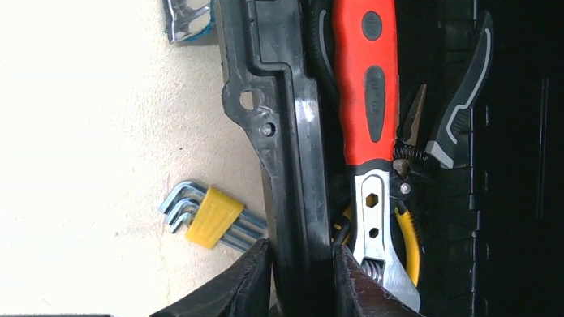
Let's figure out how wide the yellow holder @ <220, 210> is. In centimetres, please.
approx. 2.0 cm
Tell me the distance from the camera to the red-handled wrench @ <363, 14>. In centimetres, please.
approx. 13.2 cm
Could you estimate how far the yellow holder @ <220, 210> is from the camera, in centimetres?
approx. 20.6 cm
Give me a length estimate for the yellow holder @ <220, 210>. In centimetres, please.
approx. 3.4 cm
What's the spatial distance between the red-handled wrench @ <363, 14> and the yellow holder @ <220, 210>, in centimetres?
approx. 13.1 cm
